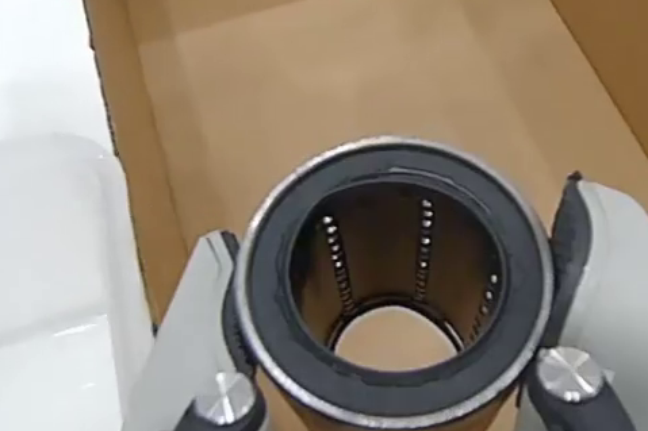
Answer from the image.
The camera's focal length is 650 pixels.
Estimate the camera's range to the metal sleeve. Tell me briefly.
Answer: The metal sleeve appears at a camera distance of 0.09 meters.
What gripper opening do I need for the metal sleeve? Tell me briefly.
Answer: The width across the metal sleeve works out to 0.05 meters.
